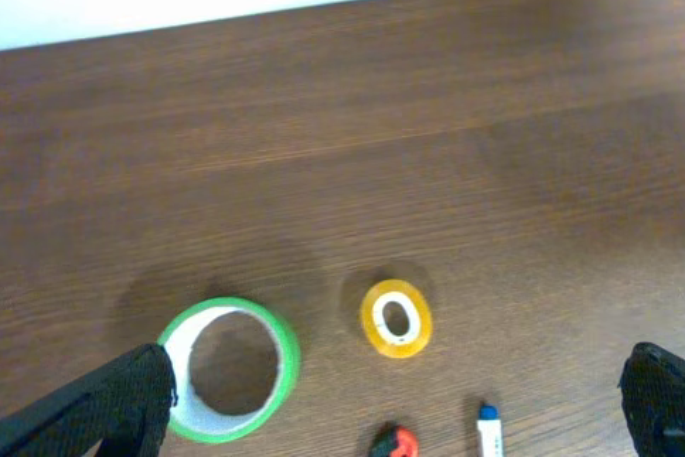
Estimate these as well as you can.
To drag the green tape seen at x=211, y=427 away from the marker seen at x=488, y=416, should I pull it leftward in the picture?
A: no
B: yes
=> B
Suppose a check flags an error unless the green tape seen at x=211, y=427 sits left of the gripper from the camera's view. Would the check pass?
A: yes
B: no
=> A
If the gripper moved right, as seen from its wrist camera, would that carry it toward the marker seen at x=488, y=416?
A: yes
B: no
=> A
